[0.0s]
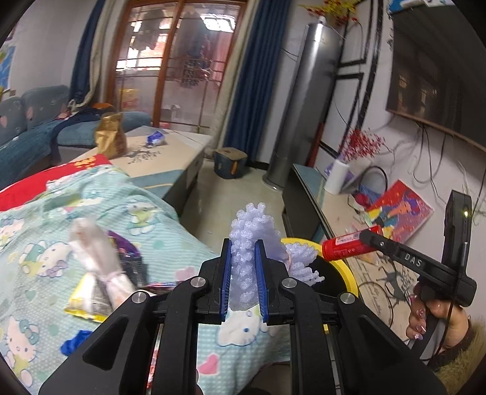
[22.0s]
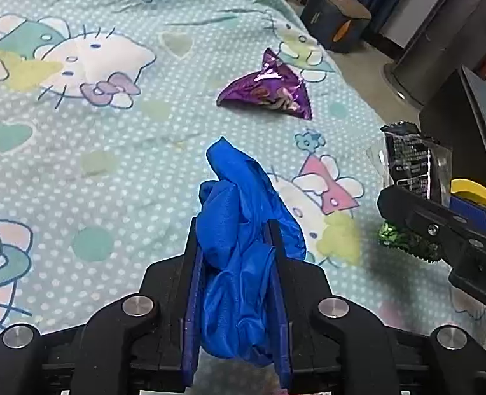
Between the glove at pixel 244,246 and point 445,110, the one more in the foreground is the glove at pixel 244,246.
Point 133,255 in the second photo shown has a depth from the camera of 18.7 centimetres.
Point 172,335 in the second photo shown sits 7.2 centimetres from the camera.
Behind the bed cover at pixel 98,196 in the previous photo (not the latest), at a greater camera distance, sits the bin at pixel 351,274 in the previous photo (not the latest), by 5.5 centimetres.
